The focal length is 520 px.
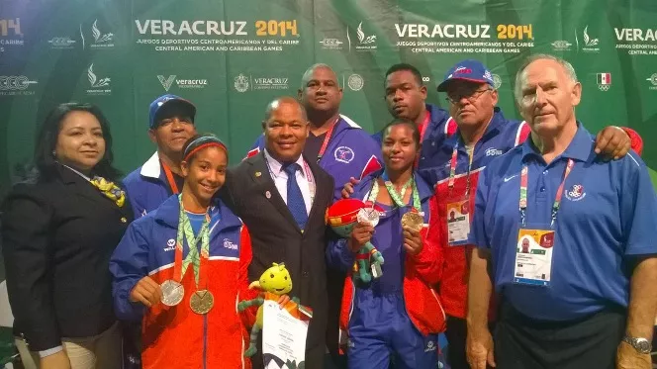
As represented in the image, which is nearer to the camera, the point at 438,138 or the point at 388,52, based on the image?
the point at 438,138

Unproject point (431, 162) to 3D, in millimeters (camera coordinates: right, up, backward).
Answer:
(639, 135, -3219)

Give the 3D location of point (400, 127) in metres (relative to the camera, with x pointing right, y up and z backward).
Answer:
(0.41, 0.33, -2.99)

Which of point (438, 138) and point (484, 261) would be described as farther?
point (438, 138)

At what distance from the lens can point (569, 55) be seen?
5.08 metres

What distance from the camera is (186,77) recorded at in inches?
186

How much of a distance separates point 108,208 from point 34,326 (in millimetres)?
654

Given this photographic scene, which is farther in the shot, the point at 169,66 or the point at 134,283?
the point at 169,66

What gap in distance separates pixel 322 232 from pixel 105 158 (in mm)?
1282

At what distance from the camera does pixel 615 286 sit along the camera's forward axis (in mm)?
2070

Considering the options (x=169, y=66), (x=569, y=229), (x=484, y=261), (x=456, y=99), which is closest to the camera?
(x=569, y=229)

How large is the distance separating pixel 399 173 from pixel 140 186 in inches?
60.3

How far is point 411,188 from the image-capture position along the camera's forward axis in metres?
3.00

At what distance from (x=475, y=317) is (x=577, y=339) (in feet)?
1.59

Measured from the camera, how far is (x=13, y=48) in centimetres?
454

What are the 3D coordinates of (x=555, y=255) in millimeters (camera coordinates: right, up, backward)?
(912, -286, -2090)

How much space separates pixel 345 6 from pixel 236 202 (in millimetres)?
2768

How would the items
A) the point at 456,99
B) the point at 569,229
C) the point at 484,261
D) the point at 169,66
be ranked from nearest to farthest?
the point at 569,229, the point at 484,261, the point at 456,99, the point at 169,66

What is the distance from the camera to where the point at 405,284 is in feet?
9.39

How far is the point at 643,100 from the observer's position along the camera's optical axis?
5.19 metres

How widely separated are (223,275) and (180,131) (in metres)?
1.08

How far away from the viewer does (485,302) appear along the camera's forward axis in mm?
2471

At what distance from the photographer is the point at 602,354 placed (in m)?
2.08
